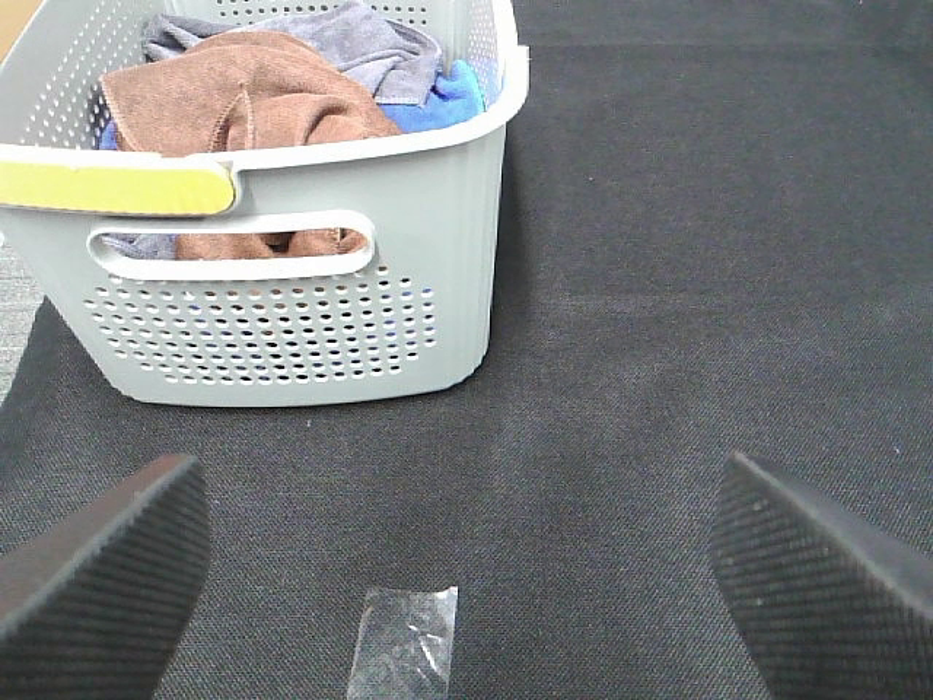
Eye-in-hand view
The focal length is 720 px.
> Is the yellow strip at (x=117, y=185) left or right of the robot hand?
left
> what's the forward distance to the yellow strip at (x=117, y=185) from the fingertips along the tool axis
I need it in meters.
0.177
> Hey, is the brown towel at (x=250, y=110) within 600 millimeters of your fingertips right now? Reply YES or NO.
YES.
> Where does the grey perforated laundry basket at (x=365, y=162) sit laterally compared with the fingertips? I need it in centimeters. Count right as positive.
-3.6
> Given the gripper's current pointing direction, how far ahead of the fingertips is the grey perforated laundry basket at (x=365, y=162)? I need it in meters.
0.187
